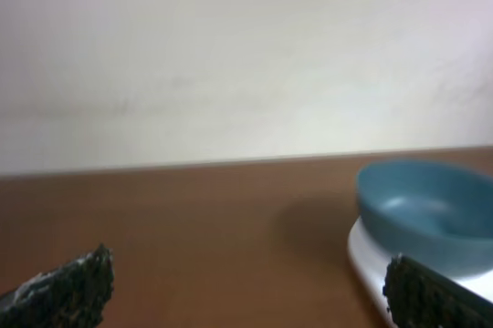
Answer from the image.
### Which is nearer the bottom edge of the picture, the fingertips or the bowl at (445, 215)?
The fingertips

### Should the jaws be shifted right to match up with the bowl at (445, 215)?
Yes

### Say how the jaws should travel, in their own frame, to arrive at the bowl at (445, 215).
Right 24.2 cm, down 14.8 cm and forward 23.4 cm

